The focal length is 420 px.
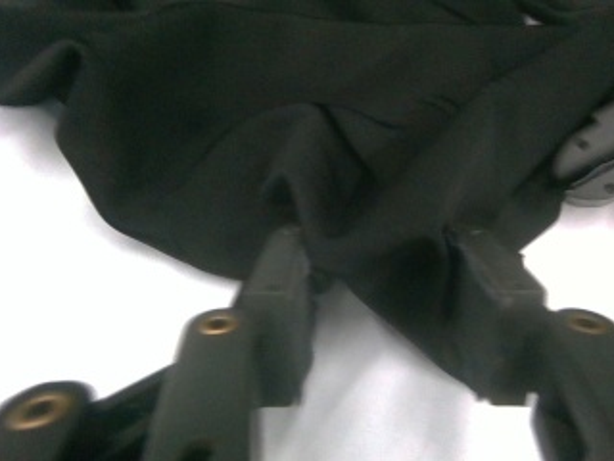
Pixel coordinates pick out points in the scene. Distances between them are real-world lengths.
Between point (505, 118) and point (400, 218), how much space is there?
4.9 centimetres

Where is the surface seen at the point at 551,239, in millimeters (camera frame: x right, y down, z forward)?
(82, 3, 133)

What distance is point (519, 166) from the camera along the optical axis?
0.374 feet

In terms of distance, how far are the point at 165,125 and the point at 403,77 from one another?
7.3 centimetres

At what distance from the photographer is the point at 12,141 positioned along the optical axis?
0.337 feet

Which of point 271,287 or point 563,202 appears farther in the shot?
point 563,202

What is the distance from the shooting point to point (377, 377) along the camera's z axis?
4.42 inches

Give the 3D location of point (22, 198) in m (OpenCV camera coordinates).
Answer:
(-0.074, -0.008, 0.113)

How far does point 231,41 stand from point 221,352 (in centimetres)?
9.6

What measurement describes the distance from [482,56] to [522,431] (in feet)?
0.384

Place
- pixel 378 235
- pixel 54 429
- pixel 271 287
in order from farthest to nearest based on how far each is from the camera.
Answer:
pixel 378 235, pixel 271 287, pixel 54 429

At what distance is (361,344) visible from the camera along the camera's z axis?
0.100 meters

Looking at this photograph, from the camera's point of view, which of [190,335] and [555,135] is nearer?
[190,335]

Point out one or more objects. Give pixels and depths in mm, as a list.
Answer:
- shorts (219,145): 109 mm

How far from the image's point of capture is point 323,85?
0.126 m

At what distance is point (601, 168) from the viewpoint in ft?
0.374

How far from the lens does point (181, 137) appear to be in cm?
11.1

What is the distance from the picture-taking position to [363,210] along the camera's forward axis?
0.101 meters
